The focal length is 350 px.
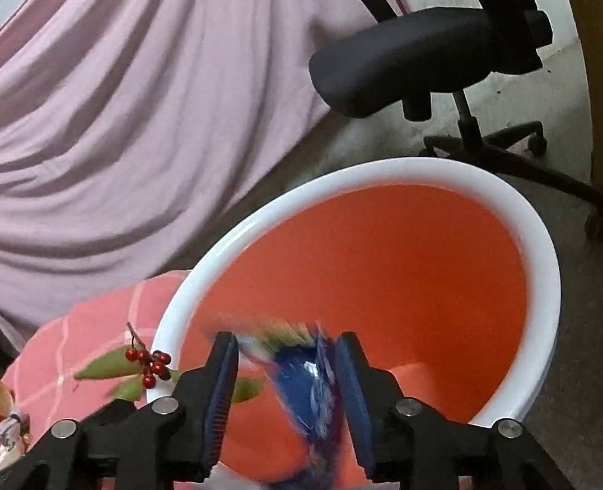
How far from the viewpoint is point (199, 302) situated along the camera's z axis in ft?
0.878

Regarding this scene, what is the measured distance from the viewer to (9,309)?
0.820 meters

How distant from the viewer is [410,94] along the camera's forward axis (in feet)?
1.493

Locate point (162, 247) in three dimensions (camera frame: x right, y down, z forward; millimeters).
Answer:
(-417, 6, 979)

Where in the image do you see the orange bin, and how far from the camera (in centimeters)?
[540,247], 15.5 centimeters

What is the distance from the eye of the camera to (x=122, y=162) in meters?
0.873

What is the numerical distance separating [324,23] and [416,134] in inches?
21.20

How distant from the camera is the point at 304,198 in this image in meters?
0.311

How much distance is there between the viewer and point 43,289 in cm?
88.2

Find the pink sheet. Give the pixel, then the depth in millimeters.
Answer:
(104, 103), 785 millimeters

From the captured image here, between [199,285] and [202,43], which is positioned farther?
[202,43]

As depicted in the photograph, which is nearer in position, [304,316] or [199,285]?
[199,285]

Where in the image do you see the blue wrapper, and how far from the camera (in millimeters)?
[308,404], 116 millimeters

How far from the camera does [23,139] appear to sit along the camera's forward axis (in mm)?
722

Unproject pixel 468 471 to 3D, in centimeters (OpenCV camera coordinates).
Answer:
(4.3, 5.6, 6.5)

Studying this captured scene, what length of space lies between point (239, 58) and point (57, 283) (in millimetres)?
891

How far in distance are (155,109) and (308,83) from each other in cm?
44.2

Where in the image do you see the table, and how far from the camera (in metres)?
(88, 326), 0.289 metres

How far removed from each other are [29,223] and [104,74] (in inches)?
19.72

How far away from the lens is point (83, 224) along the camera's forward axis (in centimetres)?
87.2

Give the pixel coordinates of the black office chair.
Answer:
[430, 23]

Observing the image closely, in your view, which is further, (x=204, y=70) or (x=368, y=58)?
(x=204, y=70)
